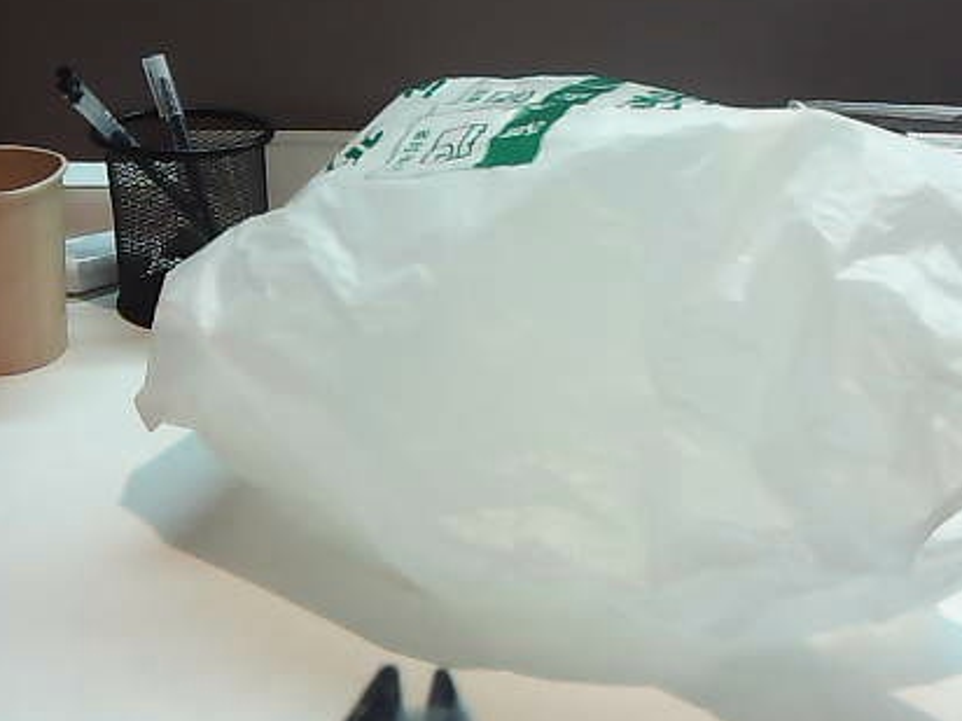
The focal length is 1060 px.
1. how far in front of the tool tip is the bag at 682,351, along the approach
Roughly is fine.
20 cm
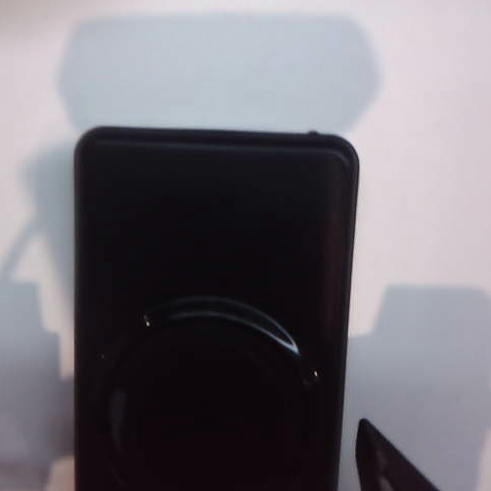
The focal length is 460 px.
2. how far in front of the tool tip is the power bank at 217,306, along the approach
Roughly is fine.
3 cm
